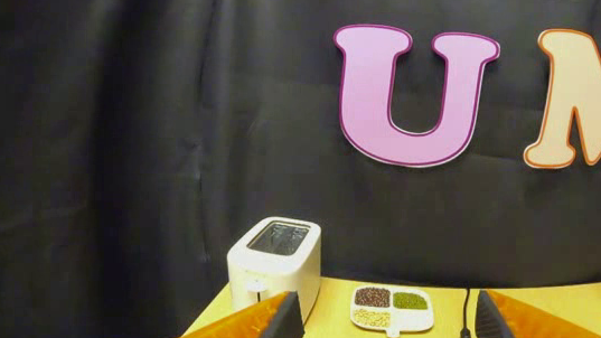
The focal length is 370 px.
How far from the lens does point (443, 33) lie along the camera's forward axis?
581 millimetres

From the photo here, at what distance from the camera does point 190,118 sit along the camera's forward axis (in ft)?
2.46

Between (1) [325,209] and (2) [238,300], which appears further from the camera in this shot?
(1) [325,209]

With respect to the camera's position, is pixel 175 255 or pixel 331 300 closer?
pixel 331 300

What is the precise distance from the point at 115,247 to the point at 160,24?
495 millimetres

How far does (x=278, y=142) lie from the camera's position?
748 mm

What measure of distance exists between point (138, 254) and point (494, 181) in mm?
750

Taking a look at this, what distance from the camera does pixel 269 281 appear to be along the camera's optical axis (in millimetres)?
506

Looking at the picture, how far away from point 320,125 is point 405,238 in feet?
1.05

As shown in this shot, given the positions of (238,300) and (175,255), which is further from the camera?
(175,255)

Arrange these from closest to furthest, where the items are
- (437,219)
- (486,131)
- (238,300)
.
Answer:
(238,300)
(486,131)
(437,219)

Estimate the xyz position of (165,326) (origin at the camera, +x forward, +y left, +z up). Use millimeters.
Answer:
(769, 358, -438)

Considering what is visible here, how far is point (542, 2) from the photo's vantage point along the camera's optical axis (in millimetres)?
497

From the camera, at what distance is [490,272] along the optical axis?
2.267 ft

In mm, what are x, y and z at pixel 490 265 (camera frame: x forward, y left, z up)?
(686, -404, -257)

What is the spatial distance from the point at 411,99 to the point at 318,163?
23.9cm

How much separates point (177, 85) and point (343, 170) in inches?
15.75

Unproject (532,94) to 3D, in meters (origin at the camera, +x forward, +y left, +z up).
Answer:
(0.553, -0.428, 0.154)

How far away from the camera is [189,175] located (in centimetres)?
77.4

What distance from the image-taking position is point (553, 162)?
571 millimetres

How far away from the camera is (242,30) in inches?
28.14

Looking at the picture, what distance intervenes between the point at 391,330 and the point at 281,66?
0.60 m

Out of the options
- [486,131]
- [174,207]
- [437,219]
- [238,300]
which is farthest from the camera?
[174,207]
